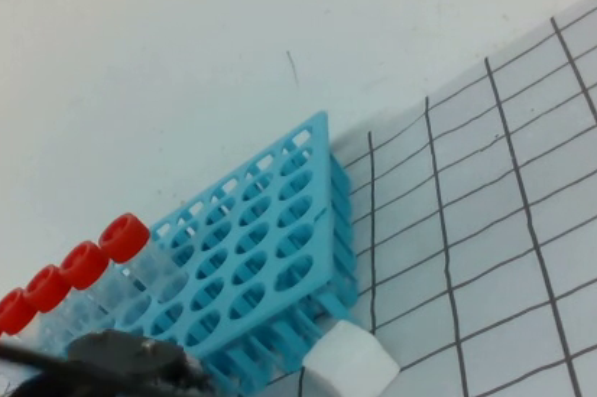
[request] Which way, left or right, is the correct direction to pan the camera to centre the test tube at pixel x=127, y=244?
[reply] left
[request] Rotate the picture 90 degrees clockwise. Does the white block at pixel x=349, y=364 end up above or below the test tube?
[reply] below
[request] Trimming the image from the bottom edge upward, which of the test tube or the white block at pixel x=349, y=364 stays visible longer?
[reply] the test tube
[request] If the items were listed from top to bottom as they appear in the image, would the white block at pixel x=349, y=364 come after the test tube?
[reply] yes
